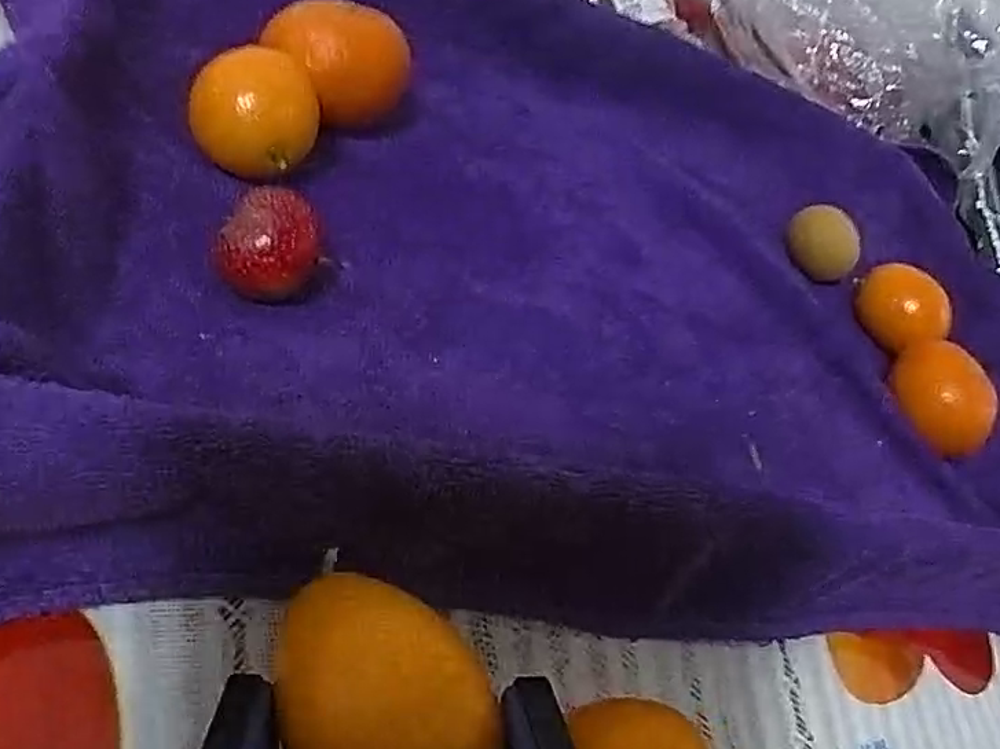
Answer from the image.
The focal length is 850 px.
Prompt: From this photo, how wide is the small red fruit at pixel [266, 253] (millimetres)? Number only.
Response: 21

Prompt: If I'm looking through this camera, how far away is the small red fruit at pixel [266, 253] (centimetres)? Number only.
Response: 16.6

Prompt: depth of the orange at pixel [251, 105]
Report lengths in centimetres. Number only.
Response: 17.9

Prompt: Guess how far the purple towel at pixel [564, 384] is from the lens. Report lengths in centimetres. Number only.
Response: 19.4

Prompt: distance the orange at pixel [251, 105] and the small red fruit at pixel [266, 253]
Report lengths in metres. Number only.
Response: 0.043

